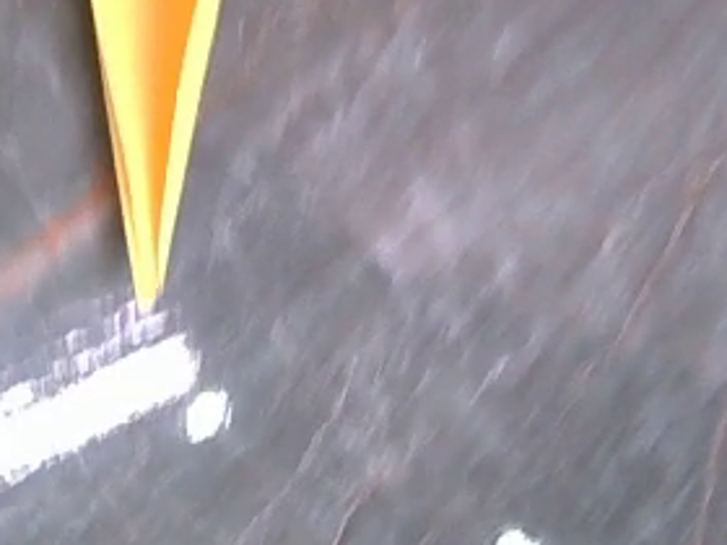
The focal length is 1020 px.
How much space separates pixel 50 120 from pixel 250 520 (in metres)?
0.08

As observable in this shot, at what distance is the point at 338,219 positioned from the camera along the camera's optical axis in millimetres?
182

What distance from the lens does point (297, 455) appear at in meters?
0.19

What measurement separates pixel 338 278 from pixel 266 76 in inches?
1.58

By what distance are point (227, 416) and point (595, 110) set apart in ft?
0.36

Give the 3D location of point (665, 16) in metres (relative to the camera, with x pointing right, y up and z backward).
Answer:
(0.068, 0.059, -0.238)

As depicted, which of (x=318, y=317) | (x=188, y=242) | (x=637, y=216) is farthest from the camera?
(x=637, y=216)

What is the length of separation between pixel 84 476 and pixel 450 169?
0.09 meters

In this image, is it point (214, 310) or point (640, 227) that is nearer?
point (214, 310)

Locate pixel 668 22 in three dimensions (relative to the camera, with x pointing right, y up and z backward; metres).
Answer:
(0.069, 0.058, -0.240)

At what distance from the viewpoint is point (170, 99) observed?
14.8 centimetres

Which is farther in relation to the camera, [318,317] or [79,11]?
[318,317]

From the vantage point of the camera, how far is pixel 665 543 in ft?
0.92

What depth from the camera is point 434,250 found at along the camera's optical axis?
7.87 inches

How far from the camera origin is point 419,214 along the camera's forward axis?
19.5 cm

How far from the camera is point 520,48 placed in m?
0.21

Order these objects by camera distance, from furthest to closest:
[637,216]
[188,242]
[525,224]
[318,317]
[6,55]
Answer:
[637,216], [525,224], [318,317], [188,242], [6,55]

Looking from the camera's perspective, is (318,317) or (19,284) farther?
(318,317)

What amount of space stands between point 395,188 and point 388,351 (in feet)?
0.10

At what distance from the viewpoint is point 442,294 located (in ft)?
0.67

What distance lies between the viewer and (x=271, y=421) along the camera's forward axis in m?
0.18

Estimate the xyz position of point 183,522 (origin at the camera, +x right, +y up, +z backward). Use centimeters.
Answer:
(-3.0, -4.2, -17.1)
